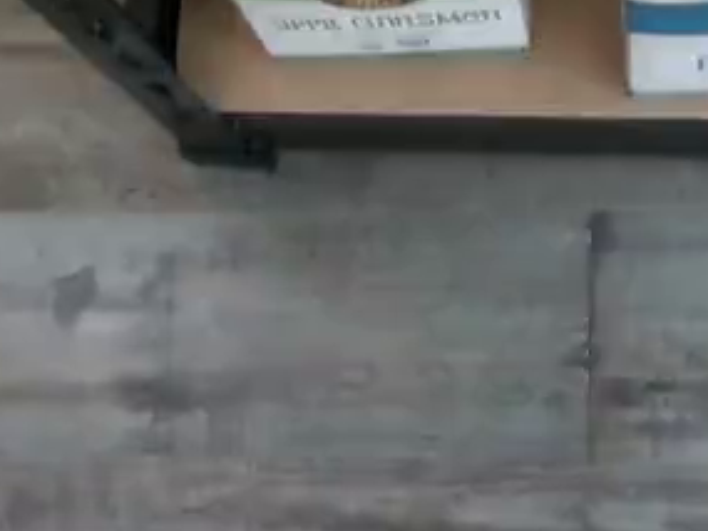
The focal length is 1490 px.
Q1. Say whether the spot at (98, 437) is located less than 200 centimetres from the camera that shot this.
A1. Yep

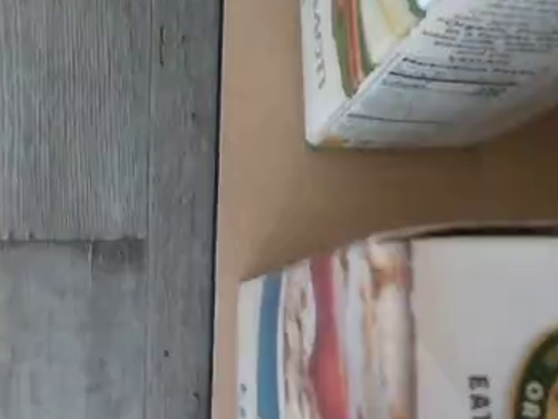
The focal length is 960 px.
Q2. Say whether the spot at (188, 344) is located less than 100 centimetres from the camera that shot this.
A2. Yep

